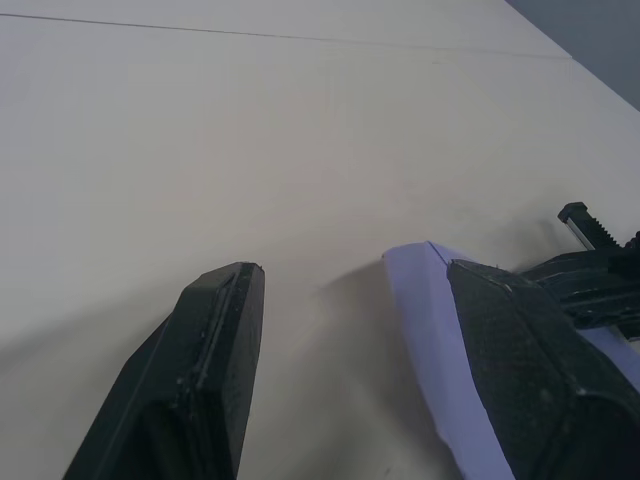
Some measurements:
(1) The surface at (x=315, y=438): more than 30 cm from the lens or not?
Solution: no
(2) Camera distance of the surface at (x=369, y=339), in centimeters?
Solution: about 14.4 cm
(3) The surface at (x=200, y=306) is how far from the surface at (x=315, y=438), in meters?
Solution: about 0.069 m
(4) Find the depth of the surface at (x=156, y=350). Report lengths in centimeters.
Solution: about 6.0 cm
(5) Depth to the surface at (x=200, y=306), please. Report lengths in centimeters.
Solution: about 6.7 cm
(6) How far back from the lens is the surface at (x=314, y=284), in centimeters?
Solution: about 15.3 cm
